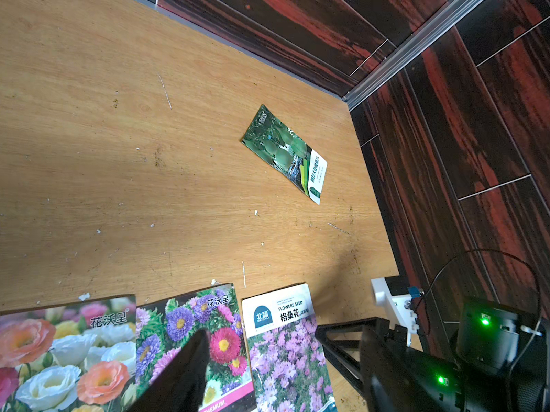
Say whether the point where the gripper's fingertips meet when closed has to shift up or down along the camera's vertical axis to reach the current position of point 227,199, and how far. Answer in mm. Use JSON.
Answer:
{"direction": "up", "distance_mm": 60}

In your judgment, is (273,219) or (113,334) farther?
(273,219)

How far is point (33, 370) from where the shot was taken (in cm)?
18.0

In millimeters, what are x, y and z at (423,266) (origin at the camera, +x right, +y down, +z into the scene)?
(343, 130, 526)

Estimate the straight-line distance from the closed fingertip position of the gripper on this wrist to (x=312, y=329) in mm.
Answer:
273

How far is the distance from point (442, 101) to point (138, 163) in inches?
23.59

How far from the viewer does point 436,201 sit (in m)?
0.509

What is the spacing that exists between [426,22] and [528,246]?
47.5 cm

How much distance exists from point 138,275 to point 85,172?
0.113 meters

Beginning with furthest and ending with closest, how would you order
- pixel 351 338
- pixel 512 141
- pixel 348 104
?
pixel 348 104
pixel 512 141
pixel 351 338

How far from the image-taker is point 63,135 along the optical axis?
0.792 ft

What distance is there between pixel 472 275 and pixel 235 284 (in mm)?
478

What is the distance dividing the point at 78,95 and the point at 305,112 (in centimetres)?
38.7

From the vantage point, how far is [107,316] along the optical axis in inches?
8.42

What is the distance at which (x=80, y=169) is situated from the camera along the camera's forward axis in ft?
0.789

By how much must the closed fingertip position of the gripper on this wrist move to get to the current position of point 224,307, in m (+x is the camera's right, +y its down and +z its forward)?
(-0.062, 0.062, 0.180)

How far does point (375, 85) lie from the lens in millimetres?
626

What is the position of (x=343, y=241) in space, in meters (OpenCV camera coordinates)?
(0.135, 0.064, 0.445)

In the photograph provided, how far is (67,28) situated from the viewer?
278mm

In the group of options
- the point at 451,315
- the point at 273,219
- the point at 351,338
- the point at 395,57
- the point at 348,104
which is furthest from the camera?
the point at 348,104

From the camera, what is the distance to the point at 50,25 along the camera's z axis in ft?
0.880

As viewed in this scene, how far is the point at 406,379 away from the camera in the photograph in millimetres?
66

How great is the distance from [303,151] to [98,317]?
0.380 metres

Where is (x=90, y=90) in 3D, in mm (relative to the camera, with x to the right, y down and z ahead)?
(-211, -123, 270)

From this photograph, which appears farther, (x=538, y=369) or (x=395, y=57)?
(x=395, y=57)

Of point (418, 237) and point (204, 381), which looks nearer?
point (204, 381)

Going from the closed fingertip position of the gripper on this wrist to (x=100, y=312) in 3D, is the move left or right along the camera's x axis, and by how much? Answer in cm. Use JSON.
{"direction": "left", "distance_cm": 16.0}
